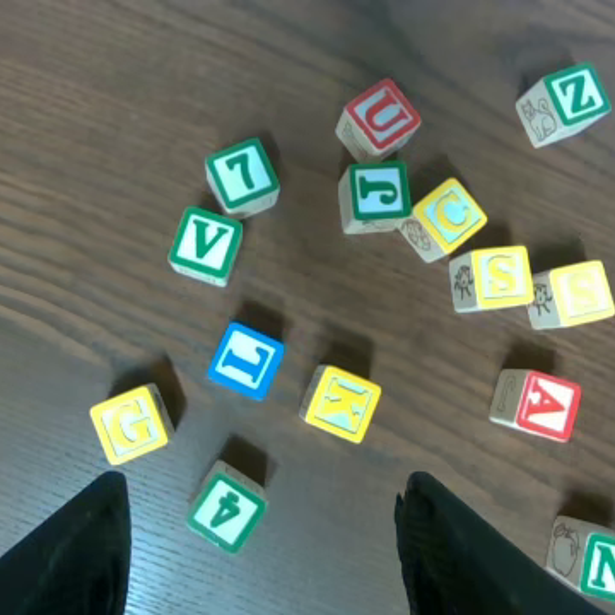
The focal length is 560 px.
the red-faced cube at (x=535, y=402) left-right relation to gripper: right
axial distance tip to the yellow cube at (x=132, y=424) (millimeters): 144
required lateral move for the yellow cube at (x=132, y=424): left
